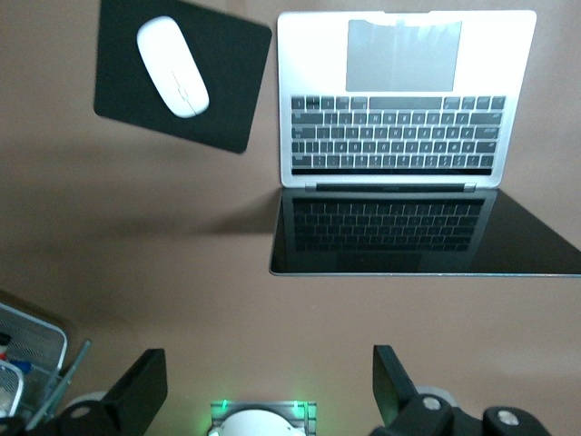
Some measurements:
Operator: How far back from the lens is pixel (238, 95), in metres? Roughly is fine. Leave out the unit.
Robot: 0.45
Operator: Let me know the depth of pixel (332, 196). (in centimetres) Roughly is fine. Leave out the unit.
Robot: 47
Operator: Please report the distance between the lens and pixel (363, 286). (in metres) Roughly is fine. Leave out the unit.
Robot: 0.55
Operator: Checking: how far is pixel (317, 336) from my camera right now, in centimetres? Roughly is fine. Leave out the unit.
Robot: 58
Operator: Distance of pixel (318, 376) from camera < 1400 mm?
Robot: Yep
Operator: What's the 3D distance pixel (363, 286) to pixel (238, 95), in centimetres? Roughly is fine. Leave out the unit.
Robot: 33
